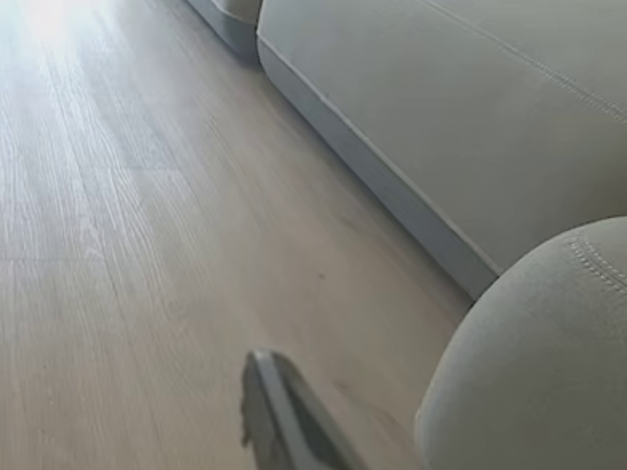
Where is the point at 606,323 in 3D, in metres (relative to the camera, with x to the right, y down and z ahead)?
(0.186, 0.059, 0.571)

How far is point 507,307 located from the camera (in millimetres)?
642

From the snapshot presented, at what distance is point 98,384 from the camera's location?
0.847m

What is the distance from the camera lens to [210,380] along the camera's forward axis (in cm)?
90.3

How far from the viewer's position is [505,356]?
631 mm

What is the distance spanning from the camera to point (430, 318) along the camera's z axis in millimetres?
1137

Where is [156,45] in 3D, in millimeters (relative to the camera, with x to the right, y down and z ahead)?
(-399, -484, 1994)

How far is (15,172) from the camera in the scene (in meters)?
1.244

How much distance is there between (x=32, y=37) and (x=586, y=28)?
4.185 ft

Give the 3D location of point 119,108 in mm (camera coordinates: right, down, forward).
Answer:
(-393, -262, 1577)

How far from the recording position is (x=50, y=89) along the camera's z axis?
1.599 meters

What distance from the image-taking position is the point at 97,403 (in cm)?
81.9

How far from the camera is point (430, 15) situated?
124.9 centimetres

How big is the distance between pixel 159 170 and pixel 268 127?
1.130ft

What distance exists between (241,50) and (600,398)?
1.571 meters

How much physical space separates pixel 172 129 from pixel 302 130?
10.74 inches

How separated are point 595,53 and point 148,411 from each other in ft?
2.218
